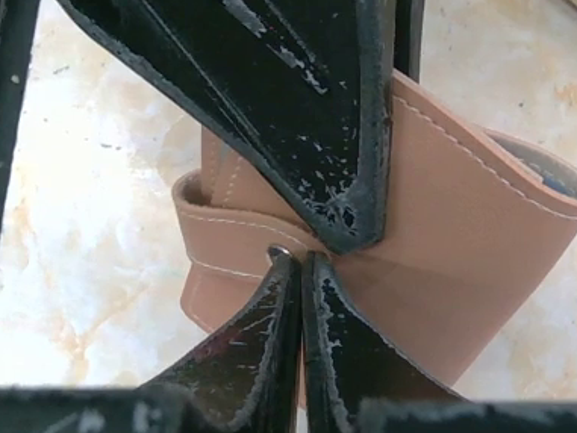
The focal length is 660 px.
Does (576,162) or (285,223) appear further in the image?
(576,162)

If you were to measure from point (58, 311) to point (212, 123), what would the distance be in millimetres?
133

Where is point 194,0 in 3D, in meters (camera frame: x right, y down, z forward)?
(-0.017, -0.039, 0.116)

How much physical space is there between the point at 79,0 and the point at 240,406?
0.080 metres

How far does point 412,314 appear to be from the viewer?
137 millimetres

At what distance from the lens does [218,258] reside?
158mm

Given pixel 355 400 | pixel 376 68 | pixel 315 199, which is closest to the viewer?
pixel 355 400

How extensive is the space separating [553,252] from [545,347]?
0.484 feet

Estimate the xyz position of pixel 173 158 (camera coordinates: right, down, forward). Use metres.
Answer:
(-0.041, -0.021, 0.238)

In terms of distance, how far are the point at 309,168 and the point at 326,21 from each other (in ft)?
0.098

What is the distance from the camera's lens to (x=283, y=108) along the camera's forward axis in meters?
0.122

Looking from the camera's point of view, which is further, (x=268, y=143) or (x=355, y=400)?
(x=268, y=143)

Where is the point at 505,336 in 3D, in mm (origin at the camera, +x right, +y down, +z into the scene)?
(83, 46, 249)

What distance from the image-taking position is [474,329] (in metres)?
0.134

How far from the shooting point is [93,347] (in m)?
0.232

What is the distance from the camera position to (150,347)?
234 millimetres

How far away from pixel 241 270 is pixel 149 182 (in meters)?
0.094

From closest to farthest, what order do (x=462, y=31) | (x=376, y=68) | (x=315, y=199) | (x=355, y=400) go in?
1. (x=355, y=400)
2. (x=376, y=68)
3. (x=315, y=199)
4. (x=462, y=31)

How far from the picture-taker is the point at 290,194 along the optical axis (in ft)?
0.434

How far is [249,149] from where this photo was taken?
0.129 m

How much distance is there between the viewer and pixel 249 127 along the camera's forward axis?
128mm

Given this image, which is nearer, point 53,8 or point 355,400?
point 355,400

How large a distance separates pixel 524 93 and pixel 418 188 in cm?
15.4
